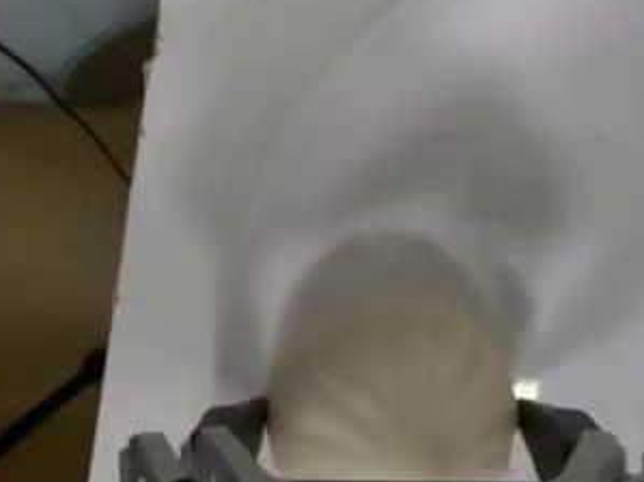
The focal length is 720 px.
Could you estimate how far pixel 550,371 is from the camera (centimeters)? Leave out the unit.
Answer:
24.1
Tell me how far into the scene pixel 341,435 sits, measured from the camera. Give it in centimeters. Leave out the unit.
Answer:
22.2
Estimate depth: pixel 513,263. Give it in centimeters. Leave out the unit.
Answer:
23.9
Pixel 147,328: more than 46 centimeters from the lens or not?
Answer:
no
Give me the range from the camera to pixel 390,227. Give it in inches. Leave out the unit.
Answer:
9.3
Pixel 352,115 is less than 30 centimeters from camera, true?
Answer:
yes
